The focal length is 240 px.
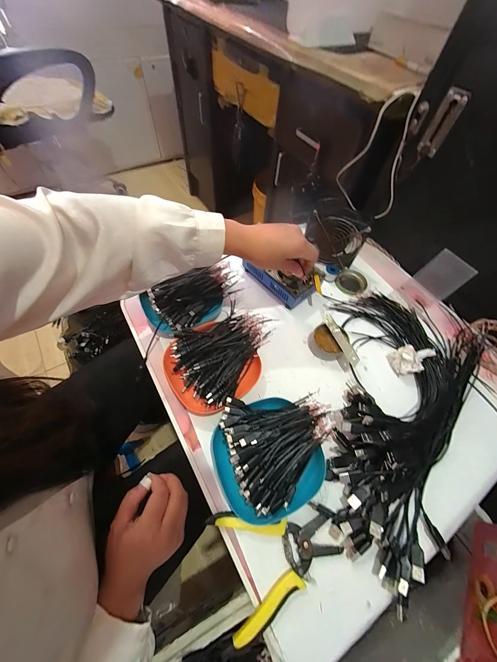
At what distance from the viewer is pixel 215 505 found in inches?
12.49

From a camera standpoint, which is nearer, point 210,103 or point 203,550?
point 203,550

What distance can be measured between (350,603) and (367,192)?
0.714m

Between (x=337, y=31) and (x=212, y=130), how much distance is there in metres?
0.879

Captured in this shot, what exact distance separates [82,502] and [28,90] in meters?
1.473

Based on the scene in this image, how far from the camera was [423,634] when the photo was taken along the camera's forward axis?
1.691ft

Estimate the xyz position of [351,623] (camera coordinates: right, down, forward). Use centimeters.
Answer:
(11.6, 33.0, 27.3)

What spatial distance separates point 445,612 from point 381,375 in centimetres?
58.9

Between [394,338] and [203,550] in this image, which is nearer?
[394,338]

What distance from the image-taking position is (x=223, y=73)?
0.821 metres

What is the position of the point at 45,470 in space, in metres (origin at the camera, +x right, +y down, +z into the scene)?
(-0.181, 0.125, 0.217)

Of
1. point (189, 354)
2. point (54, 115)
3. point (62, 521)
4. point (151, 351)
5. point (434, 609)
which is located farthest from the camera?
point (54, 115)

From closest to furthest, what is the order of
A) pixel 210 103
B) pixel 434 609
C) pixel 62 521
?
pixel 62 521 → pixel 434 609 → pixel 210 103

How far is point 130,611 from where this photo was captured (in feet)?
0.940

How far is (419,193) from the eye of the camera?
0.493 meters

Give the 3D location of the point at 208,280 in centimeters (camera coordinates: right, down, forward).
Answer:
(-7.4, -9.2, 44.7)

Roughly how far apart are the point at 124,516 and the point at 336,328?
412 mm

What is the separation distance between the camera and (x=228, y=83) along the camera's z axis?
2.728 ft

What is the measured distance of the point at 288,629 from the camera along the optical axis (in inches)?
10.49

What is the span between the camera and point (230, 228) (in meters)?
0.327

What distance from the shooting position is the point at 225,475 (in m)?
0.334

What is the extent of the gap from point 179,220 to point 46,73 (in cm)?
131.1
